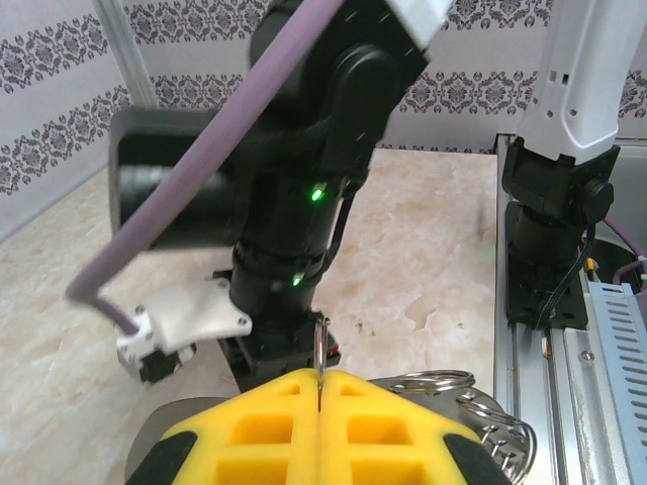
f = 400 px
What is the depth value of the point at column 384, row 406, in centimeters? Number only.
7.3
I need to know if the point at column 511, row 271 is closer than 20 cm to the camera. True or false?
False
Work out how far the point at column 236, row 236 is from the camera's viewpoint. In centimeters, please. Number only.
20.3
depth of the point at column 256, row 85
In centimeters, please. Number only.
13.7
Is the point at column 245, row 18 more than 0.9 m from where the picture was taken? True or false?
False
